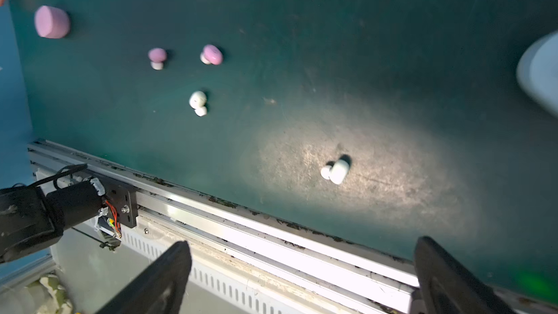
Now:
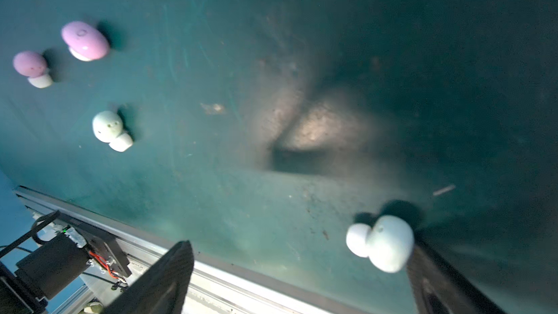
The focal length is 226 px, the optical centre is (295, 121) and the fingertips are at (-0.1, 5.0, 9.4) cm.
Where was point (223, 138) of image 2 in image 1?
[268, 117]
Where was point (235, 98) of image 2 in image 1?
[283, 98]
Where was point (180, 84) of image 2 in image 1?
[255, 86]
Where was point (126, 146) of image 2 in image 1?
[203, 114]
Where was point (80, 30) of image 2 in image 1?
[215, 50]
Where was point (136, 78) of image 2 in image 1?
[229, 78]
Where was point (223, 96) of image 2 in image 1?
[277, 96]
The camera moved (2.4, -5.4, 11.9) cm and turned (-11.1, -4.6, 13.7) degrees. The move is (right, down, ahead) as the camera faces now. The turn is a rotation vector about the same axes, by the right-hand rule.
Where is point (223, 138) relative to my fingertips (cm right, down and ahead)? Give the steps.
Same point in image 1: (268, 117)
Lens distortion: small
With the camera's turn undone = (268, 117) rotated by (11.1, 4.6, -13.7) degrees = (280, 78)
Disparity in y = 78 - 138 = -60 px
Pixels from centre = 78 - 121 = -43 px
Depth = (focal length * move down - pixels from centre * move ahead) / disparity = (226 * (-5.4) - (-43) * 11.9) / (-60) = (-1220.4 - (-511.7)) / (-60) = -708.7 / (-60) = 11.8 cm
Right of the camera = (x - centre x) * depth / focal length = (223 - 295) * 11.8 / 226 = -3.8 cm
Down from the camera = (y - centre y) * depth / focal length = (138 - 121) * 11.8 / 226 = 0.9 cm
From the fingertips = (right, down, depth) - fingertips = (-3.8, 0.9, 11.8) - (-0.1, 5.0, 9.4) = (-3.7, -4.1, 2.4) cm
Would closing now pinch that exact spot? no
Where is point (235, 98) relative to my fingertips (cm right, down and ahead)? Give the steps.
Same point in image 1: (283, 98)
Lens distortion: small
With the camera's turn undone = (283, 98) rotated by (11.1, 4.6, -13.7) degrees = (290, 54)
Disparity in x = 290 - 235 = 55 px
Pixels from centre = 290 - 295 = -5 px
Depth = (focal length * move right - pixels from centre * move ahead) / disparity = (226 * 2.4 - (-5) * 11.9) / 55 = (542.4 - (-59.5)) / 55 = 601.9 / 55 = 10.9 cm
Right of the camera = (x - centre x) * depth / focal length = (235 - 295) * 10.9 / 226 = -2.9 cm
Down from the camera = (y - centre y) * depth / focal length = (98 - 121) * 10.9 / 226 = -1.1 cm
From the fingertips = (right, down, depth) - fingertips = (-2.9, -1.1, 10.9) - (-0.1, 5.0, 9.4) = (-2.8, -6.1, 1.5) cm
Would closing now pinch that exact spot? no
